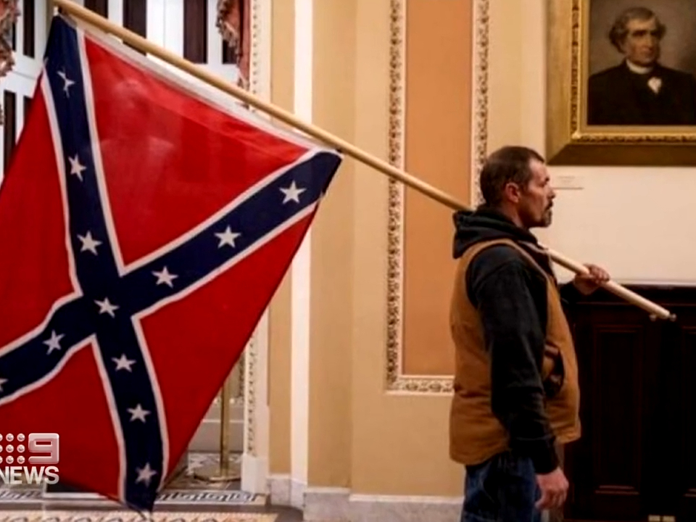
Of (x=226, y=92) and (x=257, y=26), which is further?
(x=257, y=26)

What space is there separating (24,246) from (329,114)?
2.38 m

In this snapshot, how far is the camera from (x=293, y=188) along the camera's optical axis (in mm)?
2484

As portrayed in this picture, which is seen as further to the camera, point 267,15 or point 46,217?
point 267,15

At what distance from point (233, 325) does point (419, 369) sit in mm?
2093

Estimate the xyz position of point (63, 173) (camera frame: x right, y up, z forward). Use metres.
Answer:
(-0.69, 0.21, 2.42)

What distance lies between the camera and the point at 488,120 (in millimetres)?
4354

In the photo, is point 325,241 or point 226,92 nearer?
point 226,92

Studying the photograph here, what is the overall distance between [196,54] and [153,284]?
377 centimetres

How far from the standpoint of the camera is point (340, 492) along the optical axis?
4.52 metres

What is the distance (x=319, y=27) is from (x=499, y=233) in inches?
104

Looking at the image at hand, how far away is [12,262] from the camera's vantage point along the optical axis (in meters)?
2.39

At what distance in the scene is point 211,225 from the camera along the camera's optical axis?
8.01ft

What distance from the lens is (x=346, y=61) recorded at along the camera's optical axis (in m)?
4.57

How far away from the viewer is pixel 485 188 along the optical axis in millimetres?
2298

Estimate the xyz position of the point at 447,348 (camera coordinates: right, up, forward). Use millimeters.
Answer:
(448, -393, 4400)

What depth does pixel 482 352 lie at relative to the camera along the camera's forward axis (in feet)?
7.32

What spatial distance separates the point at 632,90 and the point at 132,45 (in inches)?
105

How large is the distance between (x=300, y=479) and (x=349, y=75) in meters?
1.92

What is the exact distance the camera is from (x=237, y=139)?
2470mm

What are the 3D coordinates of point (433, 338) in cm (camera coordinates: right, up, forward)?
(39, -35, 441)
